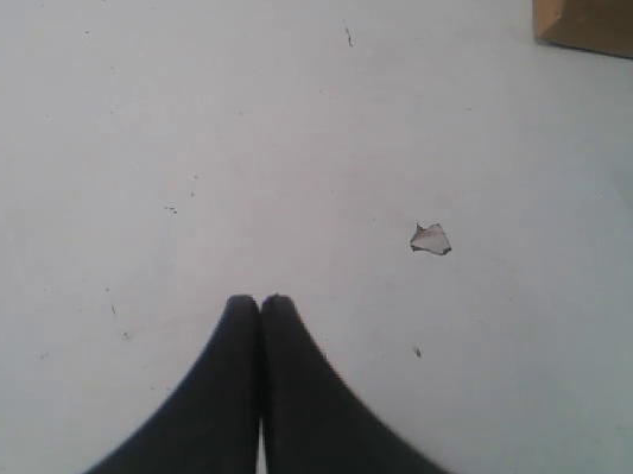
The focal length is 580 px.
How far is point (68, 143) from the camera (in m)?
0.370
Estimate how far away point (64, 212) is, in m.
0.325
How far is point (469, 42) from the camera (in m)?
0.467
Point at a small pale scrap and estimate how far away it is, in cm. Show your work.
Position in the image: (431, 239)
Edge pixels: (411, 239), (447, 239)
Size in the image = 447 - 411 = 36 px
True size ≈ 1.9 cm
Depth = focal length · true size / size in the image = 580 · 1.9 / 36 = 30.6 cm
